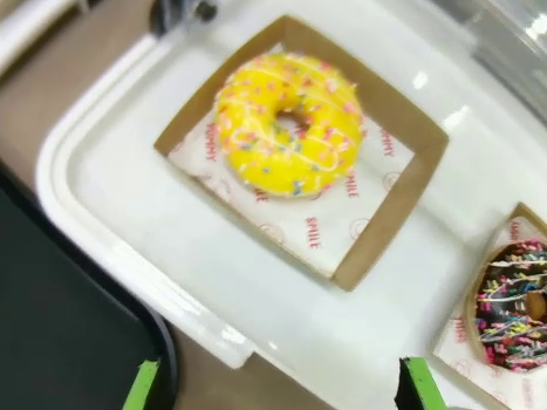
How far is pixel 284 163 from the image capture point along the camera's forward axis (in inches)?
9.46

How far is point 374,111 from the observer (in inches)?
11.09

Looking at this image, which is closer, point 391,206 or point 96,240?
point 96,240

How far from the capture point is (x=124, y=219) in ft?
0.823

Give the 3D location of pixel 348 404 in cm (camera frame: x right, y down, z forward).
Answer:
(4.5, 12.3, 23.9)

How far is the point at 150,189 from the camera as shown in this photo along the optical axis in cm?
25.8

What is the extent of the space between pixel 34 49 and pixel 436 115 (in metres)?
0.314

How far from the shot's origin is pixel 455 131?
30.2 cm

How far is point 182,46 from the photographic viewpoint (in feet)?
0.897

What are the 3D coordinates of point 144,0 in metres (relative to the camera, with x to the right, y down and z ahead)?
(-0.103, -0.161, 0.298)

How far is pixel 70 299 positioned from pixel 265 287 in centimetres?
12.4

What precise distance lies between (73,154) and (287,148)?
132 millimetres

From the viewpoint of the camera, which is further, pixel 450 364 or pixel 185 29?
pixel 185 29

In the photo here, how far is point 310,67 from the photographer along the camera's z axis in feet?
0.842

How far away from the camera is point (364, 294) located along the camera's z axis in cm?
26.2

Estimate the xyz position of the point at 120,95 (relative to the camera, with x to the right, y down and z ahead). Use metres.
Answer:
(-0.098, -0.070, 0.253)

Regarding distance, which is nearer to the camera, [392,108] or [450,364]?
[450,364]

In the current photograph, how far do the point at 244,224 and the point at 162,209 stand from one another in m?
0.052

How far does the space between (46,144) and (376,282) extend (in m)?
0.228

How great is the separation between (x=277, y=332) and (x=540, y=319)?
0.587 feet

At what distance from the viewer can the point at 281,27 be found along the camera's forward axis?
0.274 metres
